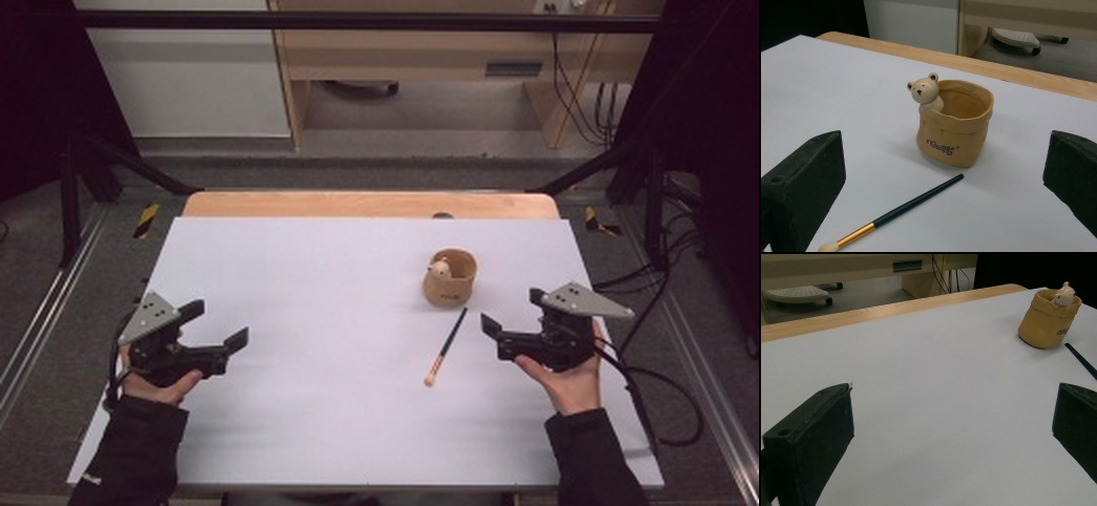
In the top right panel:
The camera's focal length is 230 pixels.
Prompt: Judging by depth only, is the spot at column 770, row 113 nearer to the viewer than the dark-handled paintbrush located at column 894, row 215? Reply YES or NO.
Response: NO

Prompt: Check if the spot at column 1093, row 169 is closer to camera than the spot at column 968, row 87. Reply YES or NO.
Response: YES

Prompt: Now determine: the spot at column 1009, row 94 or the tan bag-shaped cup located at column 954, row 122, which is farther from the camera? Tell me briefly.
Response: The spot at column 1009, row 94 is further away.

Prompt: What distance separates the spot at column 879, row 108 from the camera? Tell me briefly.
Response: The camera is 14.0 inches from the spot at column 879, row 108.

Prompt: What is the depth value of the spot at column 1067, row 211? Tell me briefly.
Response: Estimated at 8.8 inches.

